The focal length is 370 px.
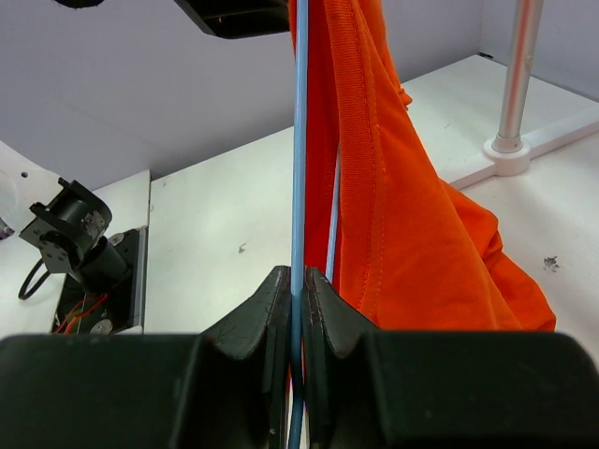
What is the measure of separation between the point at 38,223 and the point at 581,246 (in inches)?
22.53

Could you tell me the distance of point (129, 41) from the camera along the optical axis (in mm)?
593

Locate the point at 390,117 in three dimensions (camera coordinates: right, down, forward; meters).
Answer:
(0.050, -0.056, 0.195)

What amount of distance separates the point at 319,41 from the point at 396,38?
63.8 cm

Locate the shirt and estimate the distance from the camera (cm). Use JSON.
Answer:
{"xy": [402, 214], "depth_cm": 20.9}

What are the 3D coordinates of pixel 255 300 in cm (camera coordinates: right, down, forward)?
(-1.1, 2.1, 10.2)

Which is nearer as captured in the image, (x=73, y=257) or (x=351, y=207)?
(x=351, y=207)

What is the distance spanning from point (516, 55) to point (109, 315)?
1.847ft

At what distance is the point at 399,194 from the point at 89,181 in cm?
69.1

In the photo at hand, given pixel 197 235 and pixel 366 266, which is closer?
pixel 366 266

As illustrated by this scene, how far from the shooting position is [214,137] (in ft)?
2.401

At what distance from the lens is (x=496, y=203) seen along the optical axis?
443mm

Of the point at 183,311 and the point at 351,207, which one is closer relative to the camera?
the point at 351,207

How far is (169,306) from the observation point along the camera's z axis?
458 millimetres

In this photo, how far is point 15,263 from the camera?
0.623 m

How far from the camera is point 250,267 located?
470mm

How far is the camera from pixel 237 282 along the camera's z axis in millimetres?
459

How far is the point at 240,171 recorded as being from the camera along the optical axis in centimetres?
64.7
